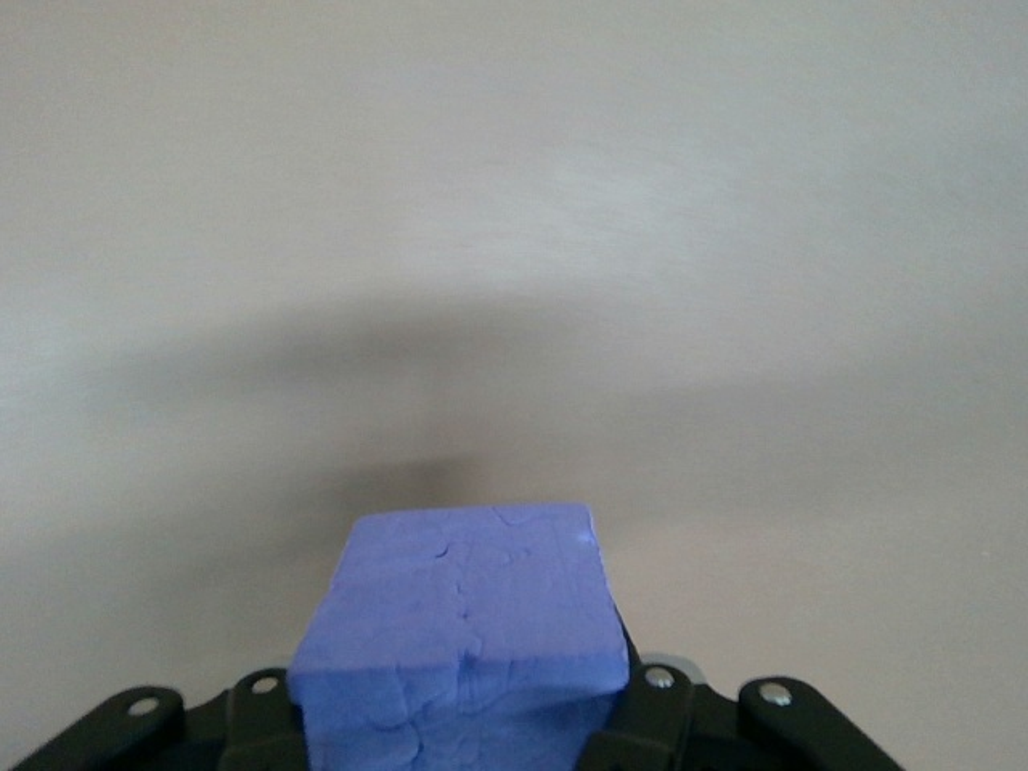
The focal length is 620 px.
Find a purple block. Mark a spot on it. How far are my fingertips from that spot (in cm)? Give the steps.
Where the fingertips would meet: at (477, 614), depth ≈ 16.4 cm
Purple block: at (461, 646), depth ≈ 10.5 cm
Forward = object depth − fingertip depth = 10.5 − 16.4 = -5.9 cm
Right of the fingertips ≈ 0.1 cm
Down from the fingertips ≈ -1.6 cm
Total distance = √(forward² + right² + down²) = √((-5.9)² + 0.1² + (-1.6)²) = 6.1 cm
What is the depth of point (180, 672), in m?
0.28
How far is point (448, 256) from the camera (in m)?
0.26
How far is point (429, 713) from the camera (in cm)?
10.1
